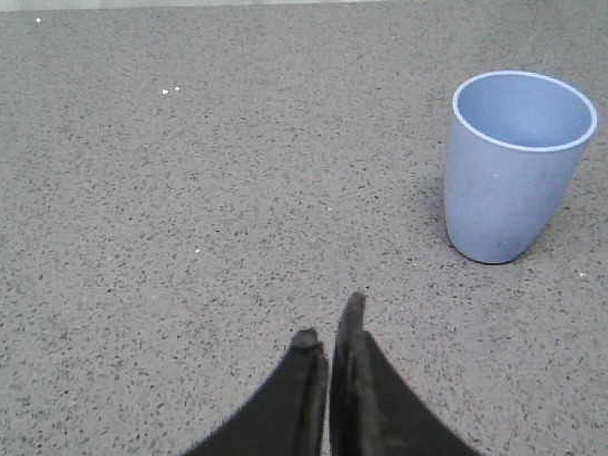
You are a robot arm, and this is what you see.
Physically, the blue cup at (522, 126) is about 11.8cm in length.
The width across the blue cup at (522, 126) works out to 7.3cm.
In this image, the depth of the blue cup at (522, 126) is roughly 35.2cm.
